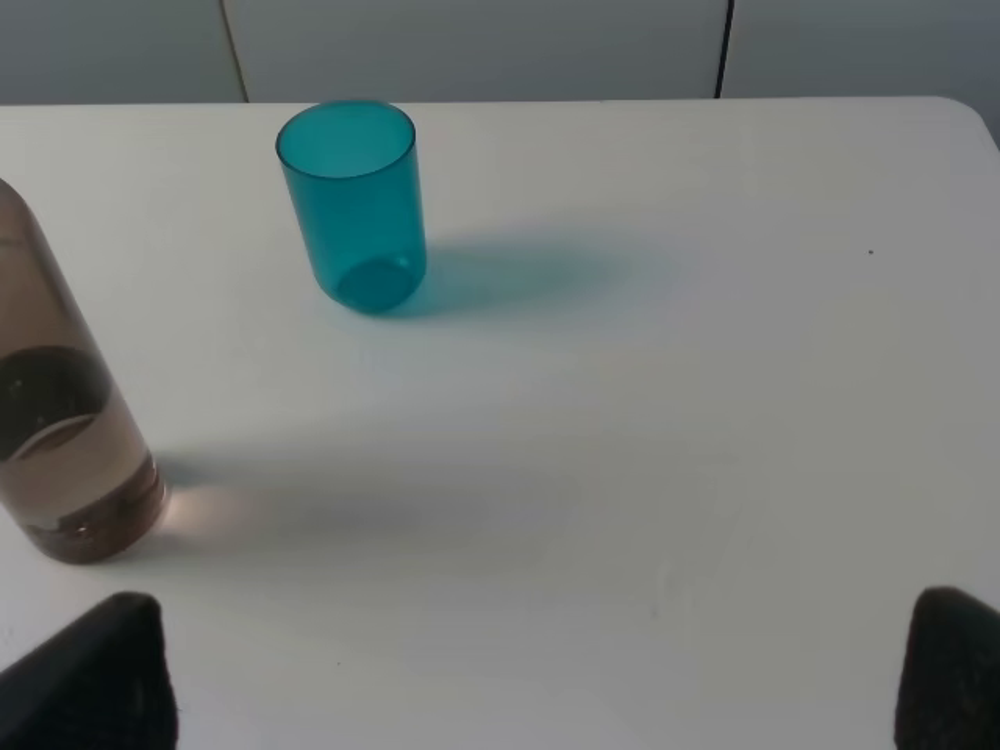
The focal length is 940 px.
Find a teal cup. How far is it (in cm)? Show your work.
Location: (355, 205)
Endpoints: (341, 101), (361, 311)
Span in the image = sqrt((361 - 341)**2 + (311 - 101)**2) = 211 px
Actual span ~ 11.3 cm
Distance from the camera = focal length * actual span / span in the image = 940 * 11.3 / 211 = 50.3 cm
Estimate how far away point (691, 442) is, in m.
0.457
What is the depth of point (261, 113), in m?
0.653
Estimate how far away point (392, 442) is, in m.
0.461
